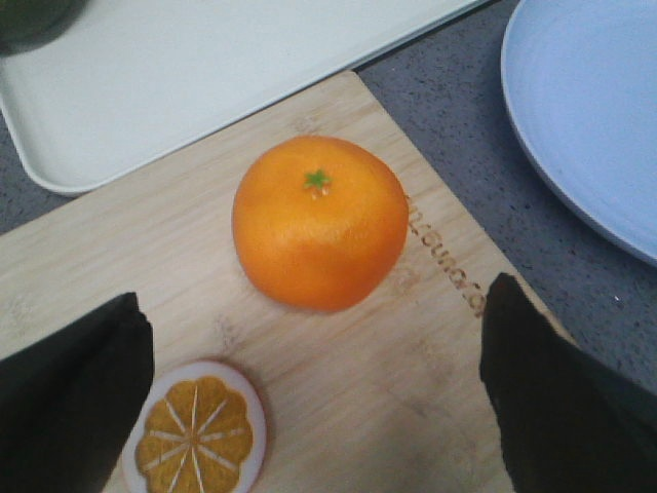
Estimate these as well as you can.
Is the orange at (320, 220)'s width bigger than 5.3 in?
No
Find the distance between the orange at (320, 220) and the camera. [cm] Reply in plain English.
Measured from the camera, the orange at (320, 220) is 18.9 cm away.
